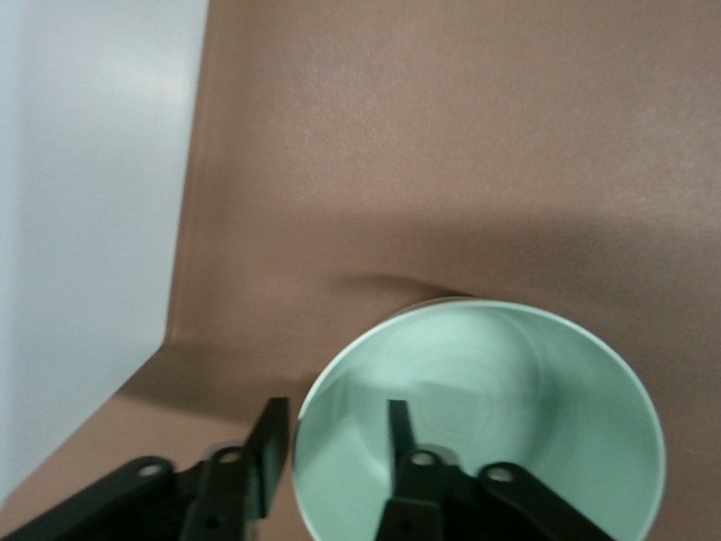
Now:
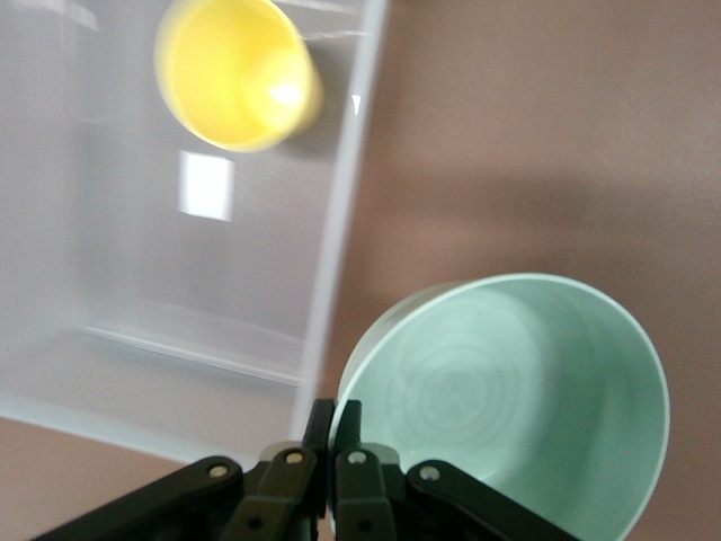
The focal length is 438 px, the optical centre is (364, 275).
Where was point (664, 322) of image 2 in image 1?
out of view
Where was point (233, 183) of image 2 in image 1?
out of view
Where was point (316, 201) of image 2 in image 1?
out of view
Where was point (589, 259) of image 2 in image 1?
[693, 77]
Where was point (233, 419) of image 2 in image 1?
out of view
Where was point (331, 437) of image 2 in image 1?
on the gripper
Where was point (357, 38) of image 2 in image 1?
out of view
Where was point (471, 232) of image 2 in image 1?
[455, 17]
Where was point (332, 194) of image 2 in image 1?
out of view
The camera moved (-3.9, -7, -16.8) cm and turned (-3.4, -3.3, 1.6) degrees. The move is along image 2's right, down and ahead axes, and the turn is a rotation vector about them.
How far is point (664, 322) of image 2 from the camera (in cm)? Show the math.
In image 1: out of view, so can't triangulate
Depth by eye ≈ 31.2 cm
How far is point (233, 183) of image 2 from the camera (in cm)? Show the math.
In image 1: out of view, so can't triangulate
Depth by eye ≈ 32.3 cm
